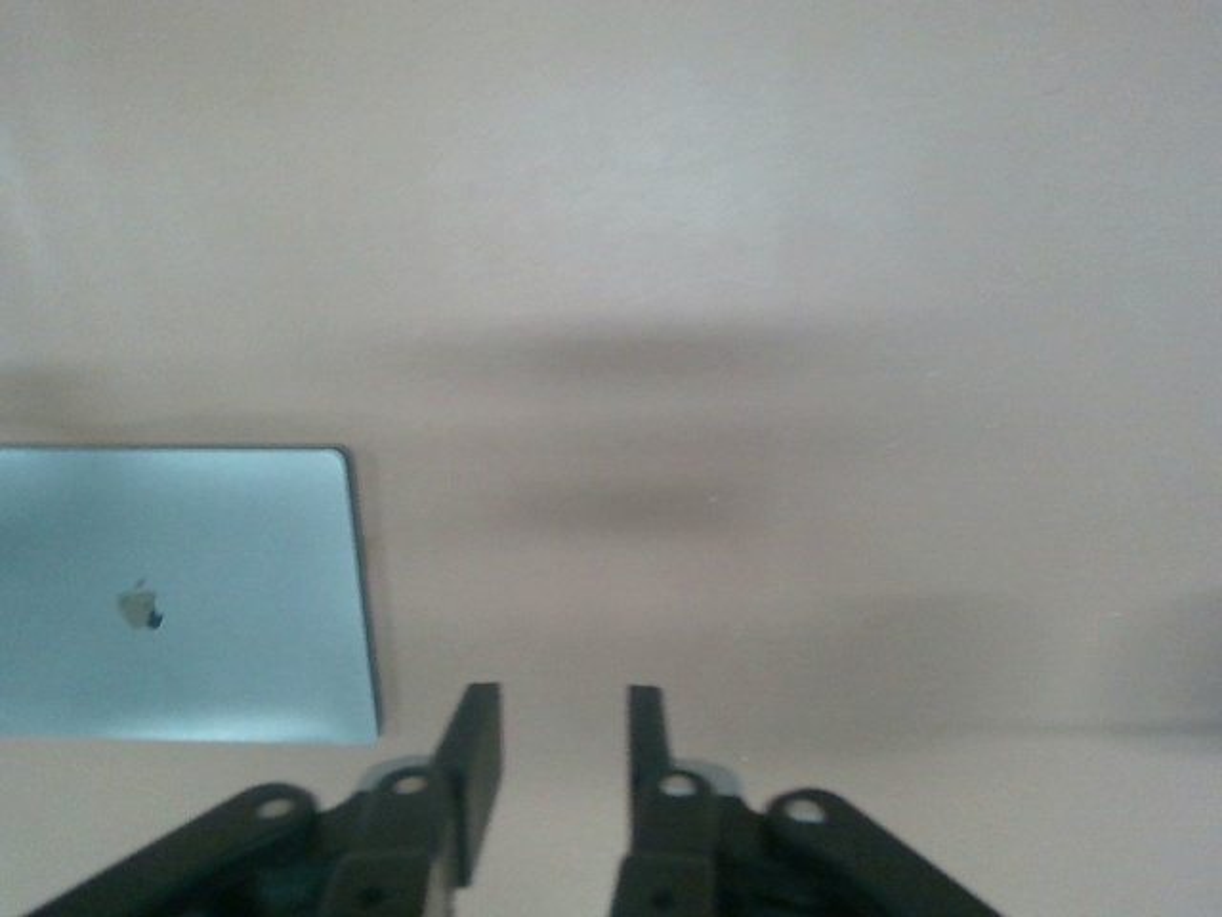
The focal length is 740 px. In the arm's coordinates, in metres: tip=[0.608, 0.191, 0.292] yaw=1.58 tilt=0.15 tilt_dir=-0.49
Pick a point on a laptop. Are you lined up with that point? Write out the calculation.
Laptop: at (184, 587)
Going straight down, the gripper lands at: (626, 442)
Gap right in the picture ≈ -0.289 m
Gap up in the picture ≈ -0.095 m
Picture right, in the arm's axes = (cos(yaw), sin(yaw)) = (cos(1.58), sin(1.58)) = (-0.009, 1.000)
Picture up, in the arm's axes = (-sin(yaw), cos(yaw)) = (-1.000, -0.009)
Move = gap right * picture right + gap up * picture up = -0.289 * (-0.009, 1.000) + (-0.095) * (-1.000, -0.009) = (0.098, -0.288) m
Target = tip + move = (0.608, 0.191) + (0.098, -0.288) = (0.706, -0.097) m
Length of the move = sqrt(0.098^2 + (-0.288)^2) = 0.304 m
Lined up (within 0.02 m)? 0.304 >= 0.02, so no
